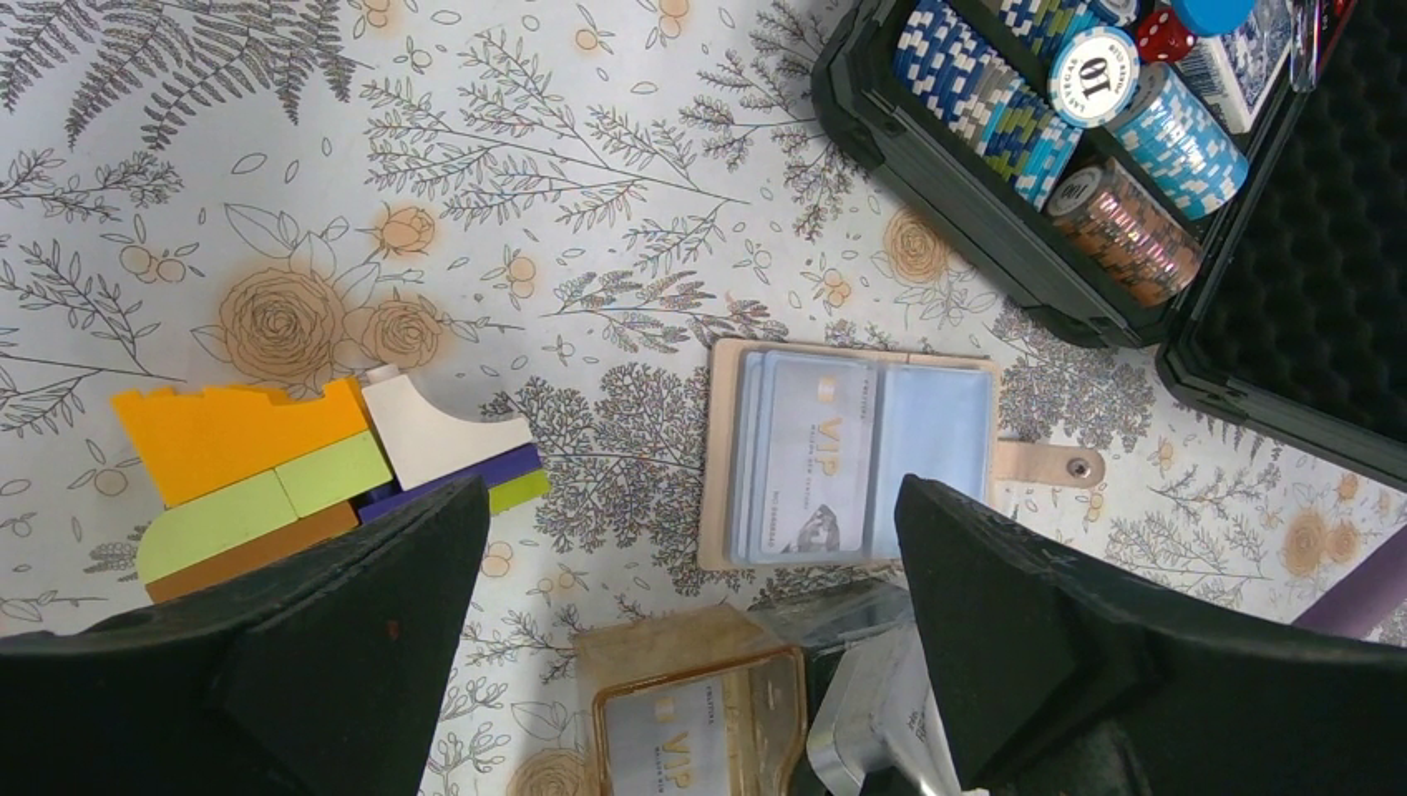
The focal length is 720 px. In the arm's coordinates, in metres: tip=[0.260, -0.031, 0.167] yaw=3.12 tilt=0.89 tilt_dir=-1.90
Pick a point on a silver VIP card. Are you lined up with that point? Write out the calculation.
Silver VIP card: at (818, 388)
Where the gripper would land if lowered straight down: (566, 436)
Offset right in the image ≈ 0.117 m
Offset up in the image ≈ 0.020 m
Image right, in the arm's axes = (cos(yaw), sin(yaw)) = (cos(3.12), sin(3.12)) = (-1.000, 0.022)
Image up, in the arm's axes = (-sin(yaw), cos(yaw)) = (-0.022, -1.000)
Move = offset right * image right + offset up * image up = 0.117 * (-1.000, 0.022) + 0.020 * (-0.022, -1.000) = (-0.117, -0.017) m
New position = tip + move = (0.260, -0.031) + (-0.117, -0.017) = (0.143, -0.048) m
Length of the move = sqrt((-0.117)^2 + (-0.017)^2) = 0.118 m
Lined up (within 0.02 m)? 0.118 >= 0.02, so no
